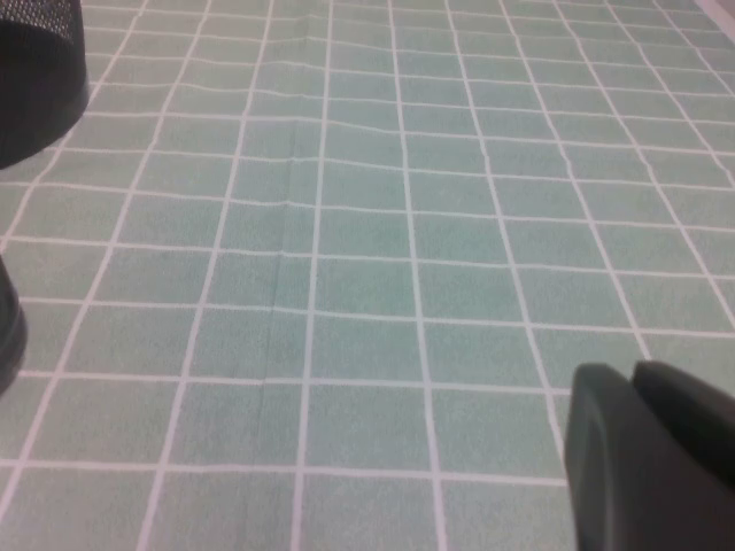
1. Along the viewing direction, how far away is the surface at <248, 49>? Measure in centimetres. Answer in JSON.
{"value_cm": 50.5}
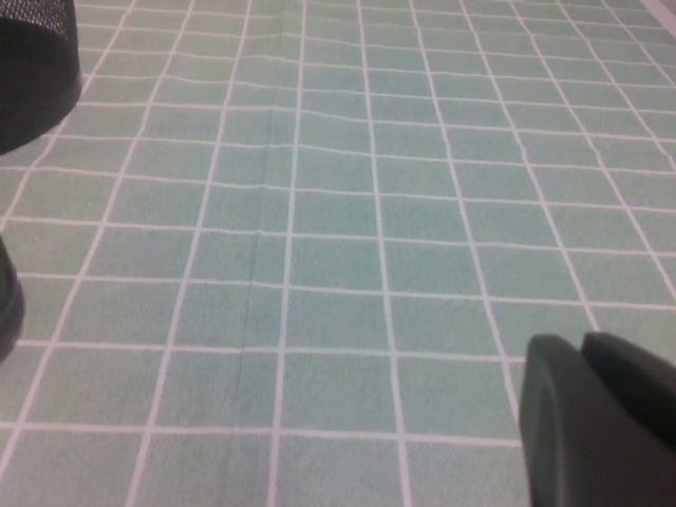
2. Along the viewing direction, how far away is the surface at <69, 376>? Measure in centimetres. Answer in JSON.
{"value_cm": 26.7}
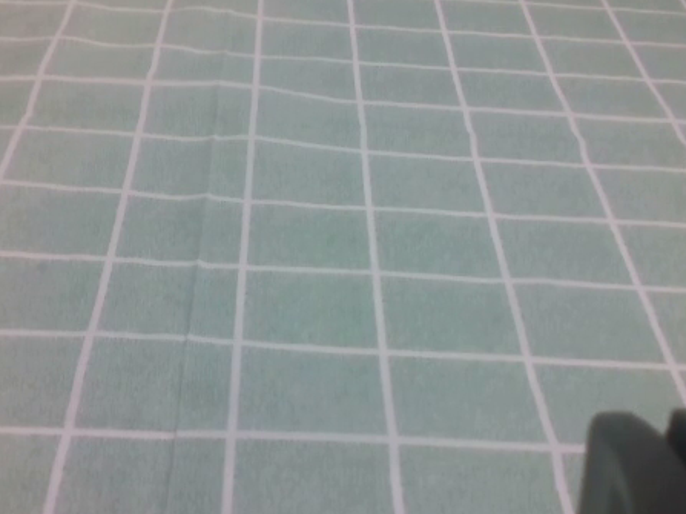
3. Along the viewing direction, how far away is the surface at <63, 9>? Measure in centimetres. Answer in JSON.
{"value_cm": 48.2}
